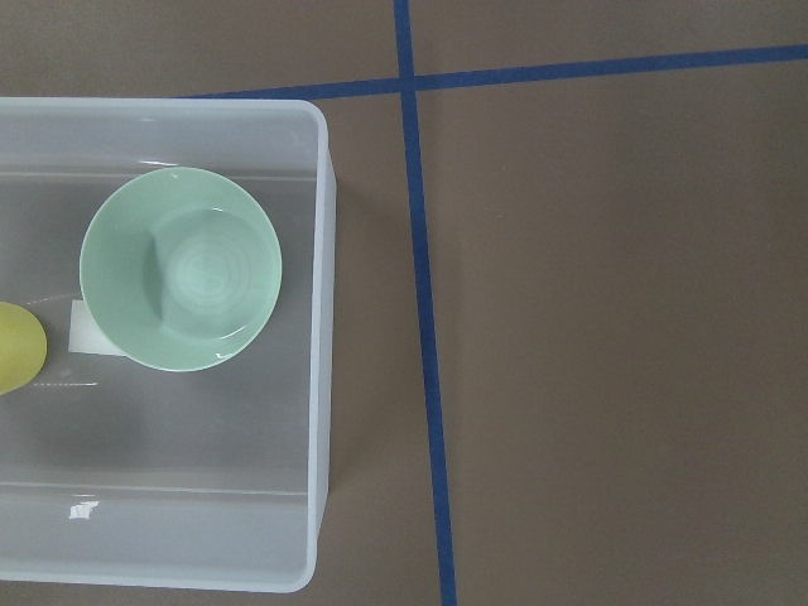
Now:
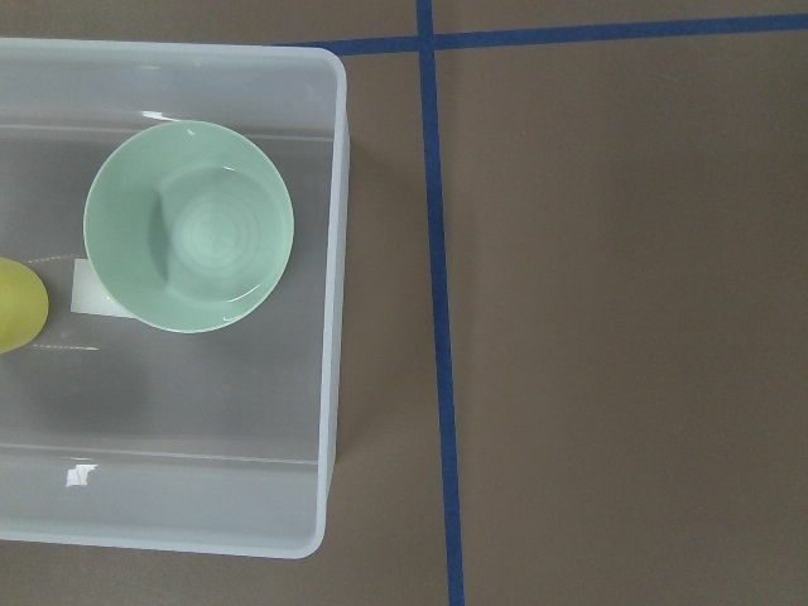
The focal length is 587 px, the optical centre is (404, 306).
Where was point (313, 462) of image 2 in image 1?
[305, 494]
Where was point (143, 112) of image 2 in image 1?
[136, 159]
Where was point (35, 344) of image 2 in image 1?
[35, 383]
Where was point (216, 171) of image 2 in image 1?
[207, 212]
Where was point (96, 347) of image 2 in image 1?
[94, 386]
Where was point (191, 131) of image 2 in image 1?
[181, 177]
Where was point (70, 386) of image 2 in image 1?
[68, 424]
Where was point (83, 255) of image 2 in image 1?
[80, 297]
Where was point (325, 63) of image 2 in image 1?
[306, 113]
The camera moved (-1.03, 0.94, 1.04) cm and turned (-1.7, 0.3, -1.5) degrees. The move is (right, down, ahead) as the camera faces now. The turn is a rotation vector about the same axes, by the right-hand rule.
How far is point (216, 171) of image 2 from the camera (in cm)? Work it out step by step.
Same point in image 1: (207, 212)
Lens distortion: small
With the camera's turn undone = (207, 212) rotated by (1.7, -0.3, 1.5) degrees = (205, 189)
Disparity in y = 189 - 171 = 18 px
Pixels from centre = 189 - 306 = -117 px
Depth = (focal length · move down - pixels from centre · move ahead) / disparity = (587 · 0.94 - (-117) · 1.04) / 18 = (551.78 - (-121.68)) / 18 = 673.46 / 18 = 37.4 cm
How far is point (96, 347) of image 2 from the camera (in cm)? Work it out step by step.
Same point in image 1: (94, 386)
Lens distortion: small
With the camera's turn undone = (94, 386) rotated by (1.7, -0.3, 1.5) degrees = (89, 360)
Disparity in y = 360 - 347 = 13 px
Pixels from centre = 360 - 306 = 54 px
Depth = (focal length · move down - pixels from centre · move ahead) / disparity = (587 · 0.94 - 54 · 1.04) / 13 = (551.78 - 56.16) / 13 = 495.62 / 13 = 38.1 cm
